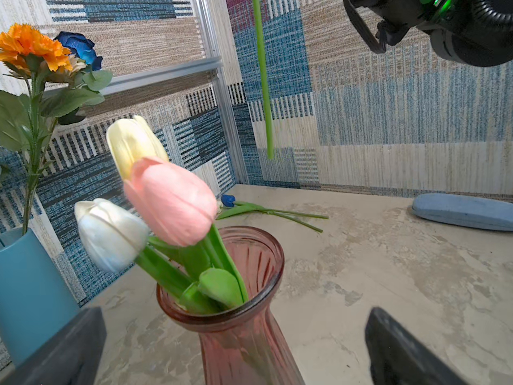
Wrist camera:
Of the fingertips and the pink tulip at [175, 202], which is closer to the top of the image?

The pink tulip at [175, 202].

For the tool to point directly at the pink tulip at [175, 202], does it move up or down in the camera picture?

Up.

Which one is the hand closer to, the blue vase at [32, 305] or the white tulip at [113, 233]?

The white tulip.

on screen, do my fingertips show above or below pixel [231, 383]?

Above.

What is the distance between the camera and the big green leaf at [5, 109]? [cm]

34.4cm.

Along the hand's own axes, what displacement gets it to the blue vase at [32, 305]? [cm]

Left 26.1cm, down 22.9cm and forward 18.9cm.

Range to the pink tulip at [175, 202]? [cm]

12.9cm.

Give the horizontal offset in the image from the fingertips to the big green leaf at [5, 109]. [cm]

Left 28.2cm.

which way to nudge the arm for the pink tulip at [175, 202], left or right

Left.

